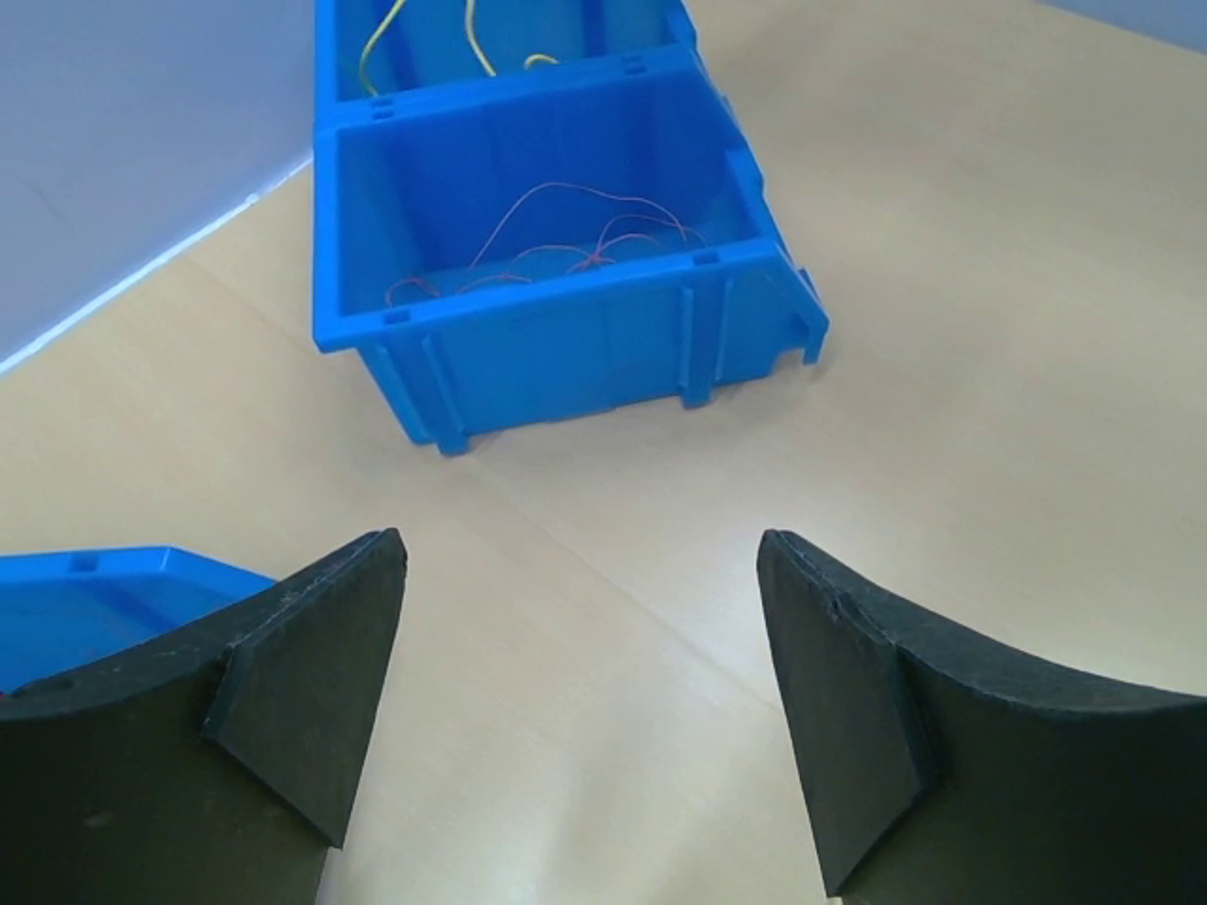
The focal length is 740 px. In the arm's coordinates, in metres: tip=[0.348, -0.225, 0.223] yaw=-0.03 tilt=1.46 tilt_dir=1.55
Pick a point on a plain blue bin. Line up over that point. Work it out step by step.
Plain blue bin: at (72, 608)
Where the gripper would land: (633, 753)
Offset right in the image ≈ -0.212 m
Offset up in the image ≈ 0.039 m
Image right, in the arm's axes = (cos(yaw), sin(yaw)) = (cos(-0.03), sin(-0.03)) = (1.000, -0.030)
Image up, in the arm's axes = (-sin(yaw), cos(yaw)) = (0.030, 1.000)
Move = offset right × image right + offset up × image up = -0.212 × (1.000, -0.030) + 0.039 × (0.030, 1.000) = (-0.211, 0.045) m
Goal = tip + move = (0.348, -0.225) + (-0.211, 0.045) = (0.137, -0.180) m
Length of the move = √((-0.211)² + 0.045²) = 0.216 m
Lined up before the move (within 0.02 m)? 0.216 ≥ 0.02, so no
